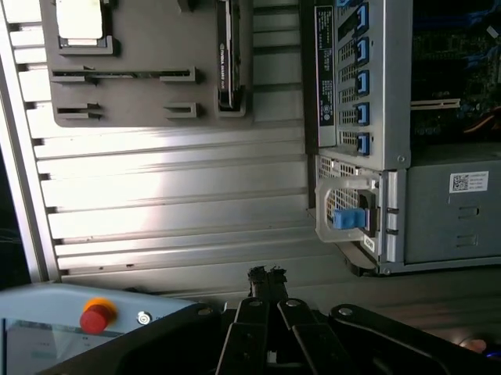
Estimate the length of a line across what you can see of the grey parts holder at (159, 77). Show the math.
Actual size ~ 21.6 cm
Opposite edges: (48, 64), (251, 64)
Size in pixels = 251 - 48 = 203 px
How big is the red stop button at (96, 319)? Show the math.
Actual size ~ 2.9 cm
Opposite edges: (86, 309), (105, 328)
Size in pixels = sqrt((105 - 86)**2 + (328 - 309)**2) = 27 px
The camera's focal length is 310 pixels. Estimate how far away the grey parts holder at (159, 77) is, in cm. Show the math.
Depth = focal length * actual size / size in pixels = 310 * 21.6 / 203 = 33.0 cm
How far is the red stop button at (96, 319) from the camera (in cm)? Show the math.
Depth = focal length * actual size / size in pixels = 310 * 2.9 / 27 = 33.3 cm
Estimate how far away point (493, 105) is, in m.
0.332
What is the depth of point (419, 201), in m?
0.197
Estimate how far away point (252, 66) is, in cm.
33.4
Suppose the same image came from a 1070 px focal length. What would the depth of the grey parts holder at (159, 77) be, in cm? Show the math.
Depth = focal length * actual size / size in pixels = 1070 * 21.6 / 203 = 113.9 cm
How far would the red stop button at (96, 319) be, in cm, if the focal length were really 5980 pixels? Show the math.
Depth = focal length * actual size / size in pixels = 5980 * 2.9 / 27 = 642.3 cm
